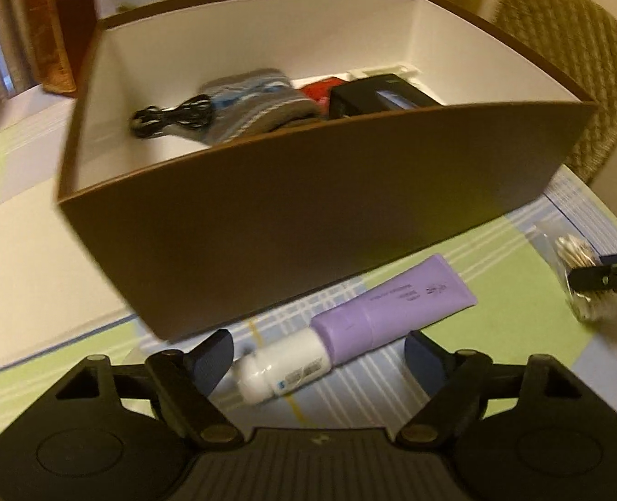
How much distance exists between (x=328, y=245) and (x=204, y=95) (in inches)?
7.33

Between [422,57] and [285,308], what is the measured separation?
1.114ft

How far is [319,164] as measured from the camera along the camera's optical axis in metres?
0.12

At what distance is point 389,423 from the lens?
0.538 ft

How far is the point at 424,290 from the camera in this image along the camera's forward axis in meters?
0.20

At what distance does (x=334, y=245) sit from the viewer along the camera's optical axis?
0.17 metres

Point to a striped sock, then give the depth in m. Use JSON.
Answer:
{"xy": [255, 102], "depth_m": 0.243}

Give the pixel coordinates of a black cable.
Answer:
[173, 118]

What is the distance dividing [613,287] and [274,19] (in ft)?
1.19

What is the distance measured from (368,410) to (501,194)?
0.17m

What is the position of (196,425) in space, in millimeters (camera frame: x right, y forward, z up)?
(-24, 63, -37)

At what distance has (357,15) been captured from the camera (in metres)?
0.30

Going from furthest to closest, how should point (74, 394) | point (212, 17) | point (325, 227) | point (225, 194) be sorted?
point (212, 17)
point (325, 227)
point (225, 194)
point (74, 394)

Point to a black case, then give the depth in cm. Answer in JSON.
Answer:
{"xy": [380, 96], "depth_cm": 25.9}

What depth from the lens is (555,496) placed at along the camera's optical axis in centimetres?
3.4

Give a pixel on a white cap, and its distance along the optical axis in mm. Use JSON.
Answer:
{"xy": [285, 364], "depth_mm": 158}

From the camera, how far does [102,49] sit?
202mm

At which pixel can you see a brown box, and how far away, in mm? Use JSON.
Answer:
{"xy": [329, 217], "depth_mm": 151}

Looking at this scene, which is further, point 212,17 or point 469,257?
point 212,17

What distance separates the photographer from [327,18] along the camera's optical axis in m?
0.29

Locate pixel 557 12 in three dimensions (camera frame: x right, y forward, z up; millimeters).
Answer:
(545, 463, 533)

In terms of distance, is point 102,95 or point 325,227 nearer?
point 325,227
